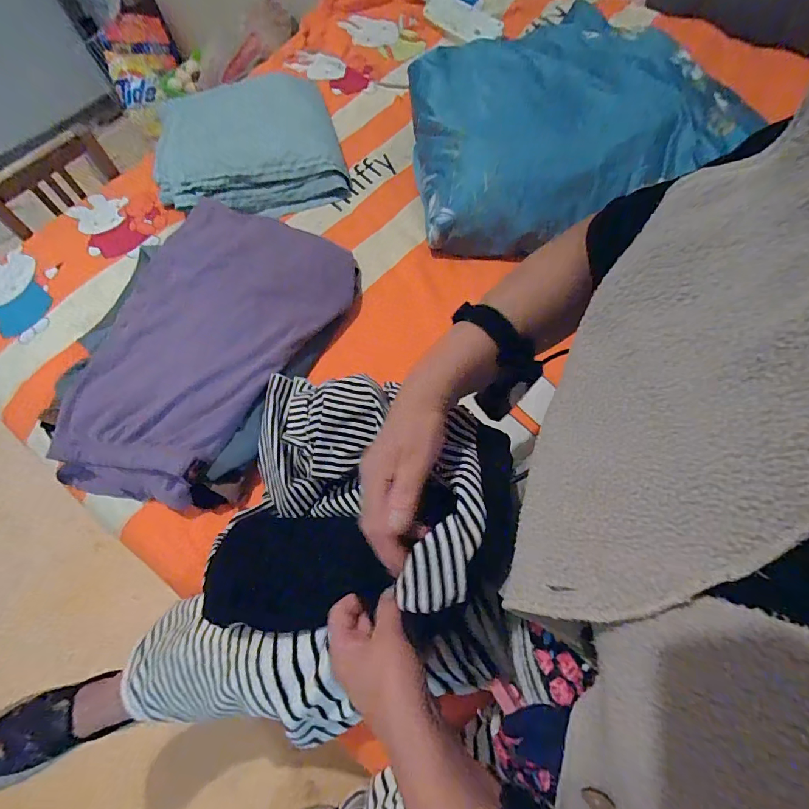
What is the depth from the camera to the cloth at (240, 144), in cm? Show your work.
Opposite edges: (153, 164), (346, 164)
Real size across the view ≈ 35.7 cm
Apparent size = 346 - 153 = 193 px
Focal length ≈ 420 px
Distance from the camera = focal length * real size / apparent size = 420 * 35.7 / 193 = 77.7 cm
